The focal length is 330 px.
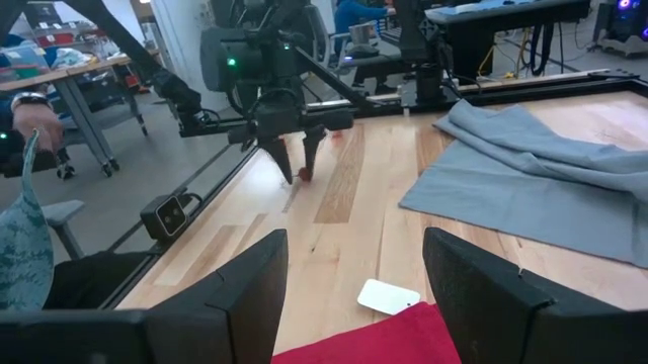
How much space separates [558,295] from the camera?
0.06 meters

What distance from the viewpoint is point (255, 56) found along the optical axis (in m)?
0.42

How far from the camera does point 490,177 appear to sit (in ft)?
1.44

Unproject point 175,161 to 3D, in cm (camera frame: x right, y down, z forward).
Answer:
(-147.3, -22.2, 322.4)

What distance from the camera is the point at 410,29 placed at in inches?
24.80

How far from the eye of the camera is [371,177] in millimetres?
502

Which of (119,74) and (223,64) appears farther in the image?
(119,74)

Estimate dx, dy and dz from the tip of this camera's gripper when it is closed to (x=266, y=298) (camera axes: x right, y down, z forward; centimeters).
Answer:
(-2.5, 1.0, -2.9)

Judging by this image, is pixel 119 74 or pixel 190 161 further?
pixel 119 74

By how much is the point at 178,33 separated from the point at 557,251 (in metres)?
4.17

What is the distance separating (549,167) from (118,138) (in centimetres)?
503.9

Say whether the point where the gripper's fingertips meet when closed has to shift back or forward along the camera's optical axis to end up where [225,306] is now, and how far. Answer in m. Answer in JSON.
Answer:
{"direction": "back", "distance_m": 0.051}

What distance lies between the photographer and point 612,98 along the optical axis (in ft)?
1.98

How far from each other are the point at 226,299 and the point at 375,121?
69.4cm

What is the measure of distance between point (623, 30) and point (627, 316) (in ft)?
17.05

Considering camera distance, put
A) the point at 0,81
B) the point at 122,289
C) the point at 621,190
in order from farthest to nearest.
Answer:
the point at 0,81 > the point at 122,289 > the point at 621,190

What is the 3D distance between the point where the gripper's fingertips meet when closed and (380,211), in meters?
0.31

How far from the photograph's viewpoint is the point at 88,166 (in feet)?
11.69

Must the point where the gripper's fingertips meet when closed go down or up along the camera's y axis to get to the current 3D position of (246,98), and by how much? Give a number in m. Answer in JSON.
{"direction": "up", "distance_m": 0.133}

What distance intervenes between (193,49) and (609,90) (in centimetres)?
393.8

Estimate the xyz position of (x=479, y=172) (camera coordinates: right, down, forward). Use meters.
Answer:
(0.214, -0.016, 0.454)

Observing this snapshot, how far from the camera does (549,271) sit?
290 millimetres

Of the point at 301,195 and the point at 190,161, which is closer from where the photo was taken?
the point at 301,195

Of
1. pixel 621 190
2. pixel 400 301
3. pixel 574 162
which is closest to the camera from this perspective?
pixel 400 301

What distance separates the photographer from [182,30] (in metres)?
3.62

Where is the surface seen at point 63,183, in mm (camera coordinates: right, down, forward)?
(-2596, -2, 3219)

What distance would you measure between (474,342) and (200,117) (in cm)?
90.0
